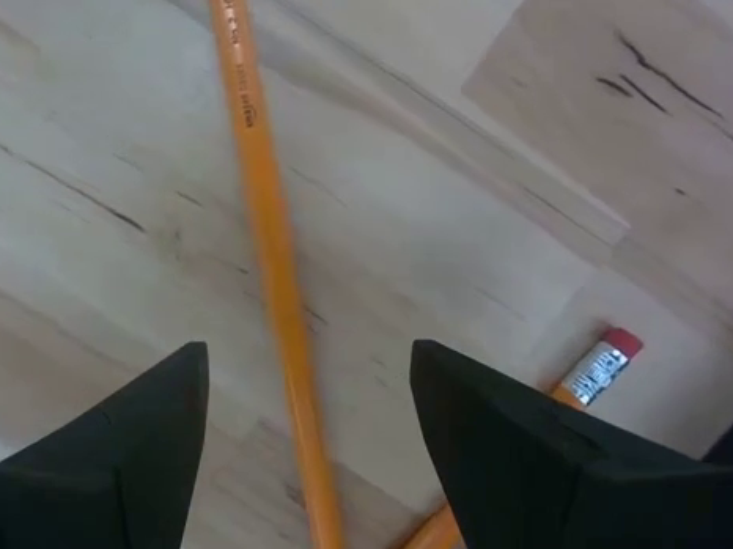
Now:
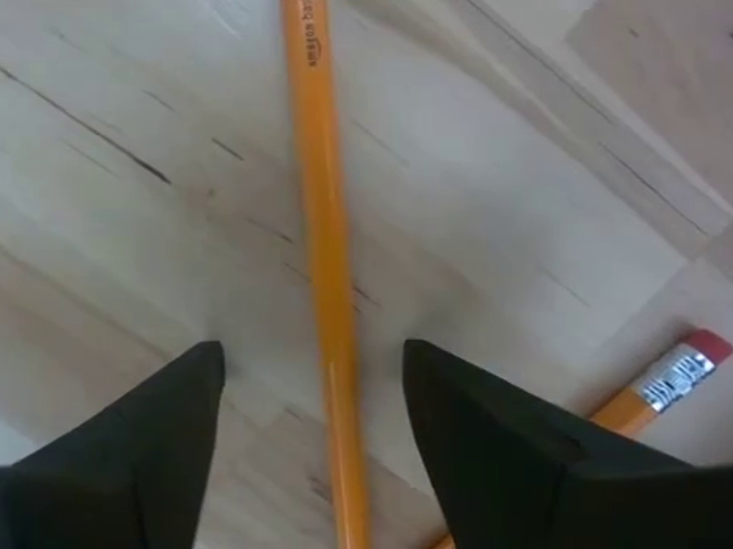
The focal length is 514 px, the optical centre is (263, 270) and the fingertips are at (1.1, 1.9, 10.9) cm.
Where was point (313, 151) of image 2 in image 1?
[258, 194]
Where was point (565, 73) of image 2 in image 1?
[467, 119]
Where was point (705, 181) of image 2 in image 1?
[600, 200]
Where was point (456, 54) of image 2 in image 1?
[375, 110]
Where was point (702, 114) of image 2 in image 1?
[587, 145]
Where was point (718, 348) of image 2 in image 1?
[630, 343]
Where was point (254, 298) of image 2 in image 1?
[221, 324]
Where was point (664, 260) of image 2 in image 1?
[574, 269]
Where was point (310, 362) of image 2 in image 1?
[274, 378]
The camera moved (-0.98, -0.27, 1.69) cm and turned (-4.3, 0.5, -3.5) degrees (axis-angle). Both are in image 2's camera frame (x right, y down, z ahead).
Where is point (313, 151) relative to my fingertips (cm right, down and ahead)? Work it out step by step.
Same point in image 1: (258, 194)
Lens distortion: small
Without the rotation = (258, 194) rotated by (4.3, -0.5, 3.5) degrees = (259, 154)
Disparity in x = 259 - 313 = -54 px
Pixels from centre = 259 - 263 = -4 px
Depth = (focal length * move right - pixels from centre * move ahead) / disparity = (514 * (-0.98) - (-4) * 1.69) / (-54) = (-503.72 - (-6.76)) / (-54) = -496.96 / (-54) = 9.2 cm
Right of the camera = (x - centre x) * depth / focal length = (313 - 263) * 9.2 / 514 = 0.9 cm
Down from the camera = (y - centre y) * depth / focal length = (151 - 270) * 9.2 / 514 = -2.1 cm
Offset = (right, down, depth) - fingertips = (0.9, -2.1, 9.2) - (1.1, 1.9, 10.9) = (-0.2, -4.0, -1.7) cm
Between the fingers? no
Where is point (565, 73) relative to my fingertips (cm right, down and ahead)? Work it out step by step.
Same point in image 1: (467, 119)
Lens distortion: small
Without the rotation = (467, 119) rotated by (4.3, -0.5, 3.5) degrees = (477, 90)
Disparity in x = 477 - 565 = -88 px
Pixels from centre = 477 - 263 = 214 px
Depth = (focal length * move right - pixels from centre * move ahead) / disparity = (514 * (-0.98) - 214 * 1.69) / (-88) = (-503.72 - 361.66) / (-88) = -865.38 / (-88) = 9.8 cm
Right of the camera = (x - centre x) * depth / focal length = (565 - 263) * 9.8 / 514 = 5.8 cm
Down from the camera = (y - centre y) * depth / focal length = (73 - 270) * 9.8 / 514 = -3.8 cm
Offset = (right, down, depth) - fingertips = (5.8, -3.8, 9.8) - (1.1, 1.9, 10.9) = (4.7, -5.7, -1.1) cm
Between the fingers? no
